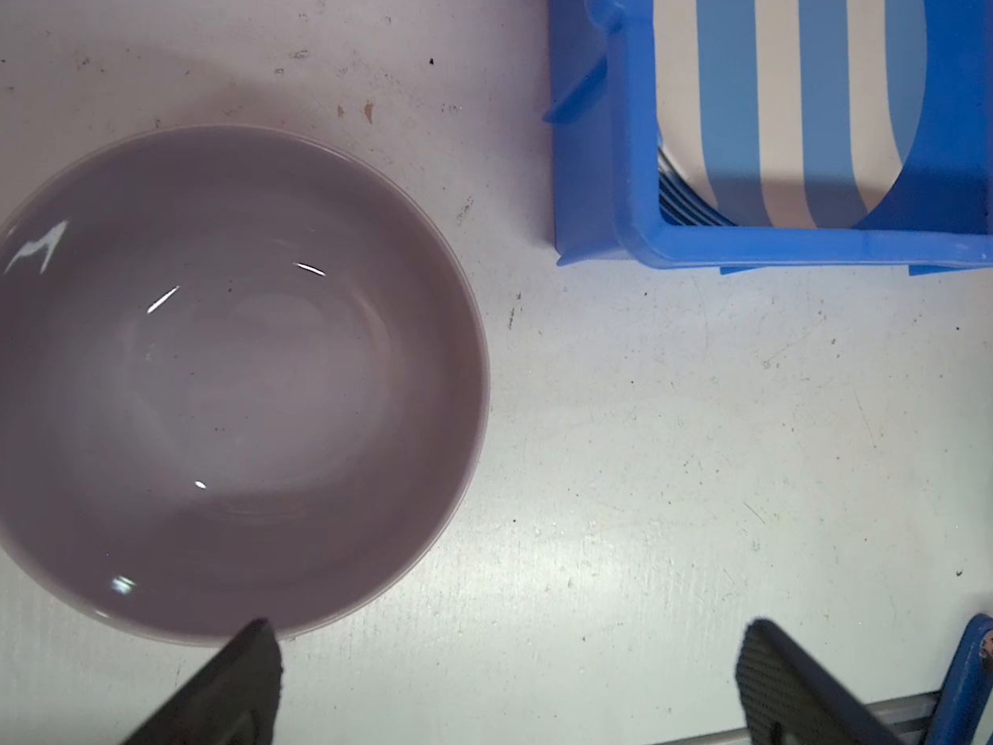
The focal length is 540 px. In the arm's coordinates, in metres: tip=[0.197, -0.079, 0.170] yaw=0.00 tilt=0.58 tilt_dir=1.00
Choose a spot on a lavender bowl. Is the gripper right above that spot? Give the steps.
Lavender bowl: pixel (218, 385)
Going straight down, the gripper lands at: (397, 491)
Offset right in the picture ~ -0.069 m
Offset up in the picture ~ 0.040 m
Picture right, in the arm's axes = (cos(yaw), sin(yaw)) = (cos(0.00), sin(0.00)) = (1.000, 0.000)
Picture up, in the arm's axes = (-sin(yaw), cos(yaw)) = (0.000, 1.000)
Move = offset right * picture right + offset up * picture up = -0.069 * (1.000, 0.000) + 0.040 * (0.000, 1.000) = (-0.069, 0.040) m
New position = tip + move = (0.197, -0.079) + (-0.069, 0.040) = (0.128, -0.039) m
Distance to move = sqrt((-0.069)**2 + 0.040**2) = 0.080 m
Lined up (within 0.02 m)? 0.080 >= 0.02, so no
